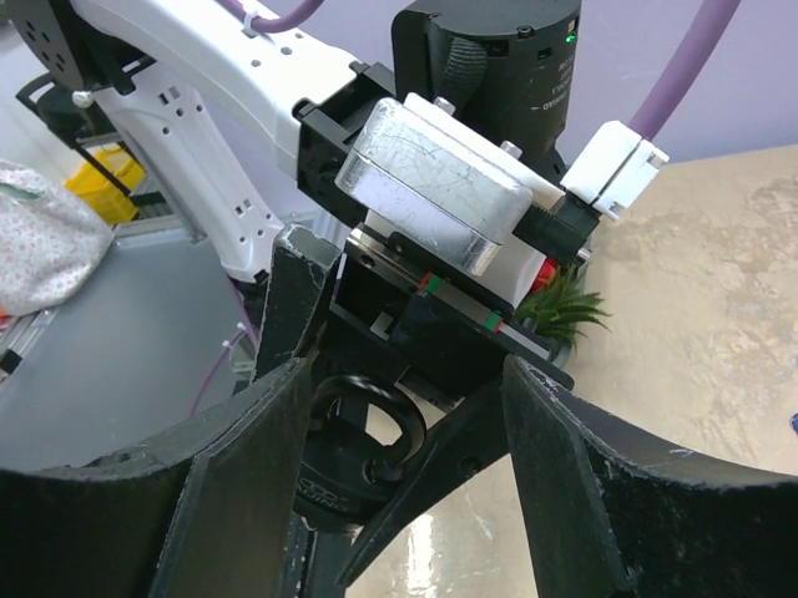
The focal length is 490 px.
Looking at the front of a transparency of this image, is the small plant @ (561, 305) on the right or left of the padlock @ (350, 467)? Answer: right
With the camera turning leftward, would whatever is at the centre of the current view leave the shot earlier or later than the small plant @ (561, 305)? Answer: later
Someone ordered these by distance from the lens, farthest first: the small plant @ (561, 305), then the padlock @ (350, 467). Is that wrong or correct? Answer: correct
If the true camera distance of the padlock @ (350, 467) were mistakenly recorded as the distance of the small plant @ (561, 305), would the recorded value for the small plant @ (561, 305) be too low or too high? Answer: too low
